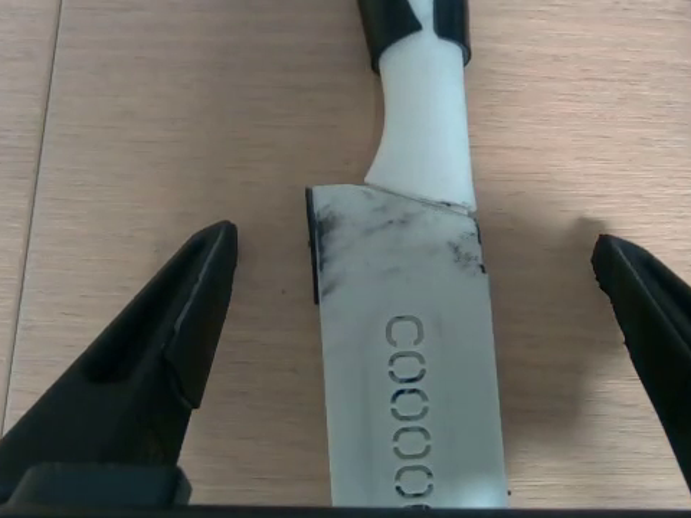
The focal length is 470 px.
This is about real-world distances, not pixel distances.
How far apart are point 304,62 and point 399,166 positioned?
6.1cm

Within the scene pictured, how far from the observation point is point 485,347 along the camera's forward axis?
0.121 meters

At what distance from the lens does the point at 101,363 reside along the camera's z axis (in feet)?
0.289

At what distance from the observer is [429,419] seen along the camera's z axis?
11.9 cm

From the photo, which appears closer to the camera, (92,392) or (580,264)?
(92,392)

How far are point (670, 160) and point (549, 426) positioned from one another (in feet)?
0.325

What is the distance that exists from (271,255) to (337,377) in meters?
0.048

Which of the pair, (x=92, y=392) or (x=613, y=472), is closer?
(x=92, y=392)

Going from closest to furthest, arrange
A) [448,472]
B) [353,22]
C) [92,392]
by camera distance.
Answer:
[92,392], [448,472], [353,22]

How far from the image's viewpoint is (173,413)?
0.095 metres

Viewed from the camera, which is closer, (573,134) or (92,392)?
(92,392)

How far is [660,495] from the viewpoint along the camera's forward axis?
133 millimetres

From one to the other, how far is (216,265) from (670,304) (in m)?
0.105

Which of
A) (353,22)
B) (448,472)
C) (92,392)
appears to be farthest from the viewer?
(353,22)

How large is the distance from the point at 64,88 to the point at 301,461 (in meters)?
0.146

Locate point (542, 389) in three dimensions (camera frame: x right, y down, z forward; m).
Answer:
(0.061, 0.041, 0.141)

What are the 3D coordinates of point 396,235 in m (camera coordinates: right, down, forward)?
(0.014, -0.006, 0.127)

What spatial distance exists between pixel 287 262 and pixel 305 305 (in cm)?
1.5

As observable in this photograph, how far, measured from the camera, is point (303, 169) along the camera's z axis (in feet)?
0.517

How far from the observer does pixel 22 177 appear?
161 mm

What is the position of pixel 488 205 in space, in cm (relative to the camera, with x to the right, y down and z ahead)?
(4.8, -1.8, 15.3)

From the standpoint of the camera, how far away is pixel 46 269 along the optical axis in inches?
6.07

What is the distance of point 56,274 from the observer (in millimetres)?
154
